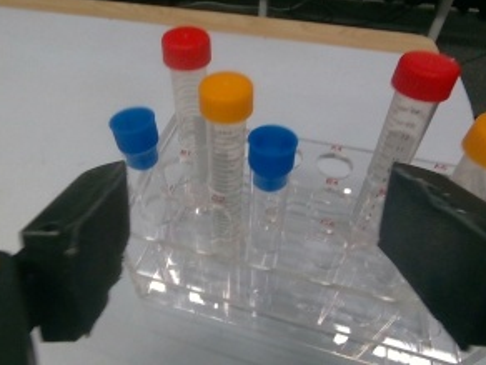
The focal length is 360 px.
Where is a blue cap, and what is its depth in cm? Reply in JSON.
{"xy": [272, 139], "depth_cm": 14.0}
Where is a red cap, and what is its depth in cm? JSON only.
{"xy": [426, 74], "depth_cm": 12.8}
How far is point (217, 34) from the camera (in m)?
0.428
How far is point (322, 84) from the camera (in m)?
0.350
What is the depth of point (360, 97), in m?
0.333
